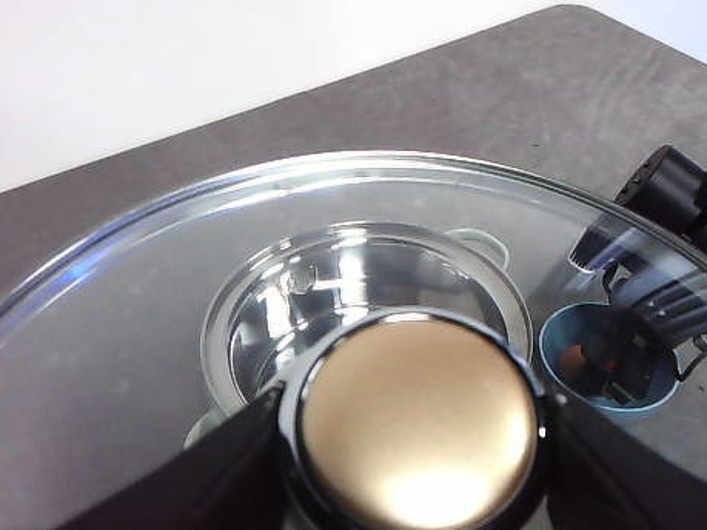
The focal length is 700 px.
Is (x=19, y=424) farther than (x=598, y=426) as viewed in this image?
Yes

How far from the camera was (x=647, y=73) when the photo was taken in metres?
1.03

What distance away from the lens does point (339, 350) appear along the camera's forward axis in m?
0.11

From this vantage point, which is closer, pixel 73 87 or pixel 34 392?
pixel 34 392

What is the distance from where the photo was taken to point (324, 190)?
0.22m

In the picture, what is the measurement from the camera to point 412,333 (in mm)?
116

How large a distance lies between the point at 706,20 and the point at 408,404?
1746 millimetres

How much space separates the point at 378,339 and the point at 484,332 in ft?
0.06

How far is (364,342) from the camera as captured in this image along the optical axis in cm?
11.5

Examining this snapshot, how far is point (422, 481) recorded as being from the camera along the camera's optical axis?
0.10 meters

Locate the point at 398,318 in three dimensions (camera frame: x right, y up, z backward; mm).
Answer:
(8, -9, -119)

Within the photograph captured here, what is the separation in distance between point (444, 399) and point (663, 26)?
159.6cm

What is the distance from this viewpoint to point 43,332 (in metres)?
0.20

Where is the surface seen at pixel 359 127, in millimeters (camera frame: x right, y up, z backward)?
(9, 187, -950)

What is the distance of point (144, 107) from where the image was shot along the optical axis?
905mm

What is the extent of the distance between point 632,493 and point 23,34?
2.735 ft

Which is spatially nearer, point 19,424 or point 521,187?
point 19,424

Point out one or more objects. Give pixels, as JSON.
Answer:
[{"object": "lid", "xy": [125, 336]}]
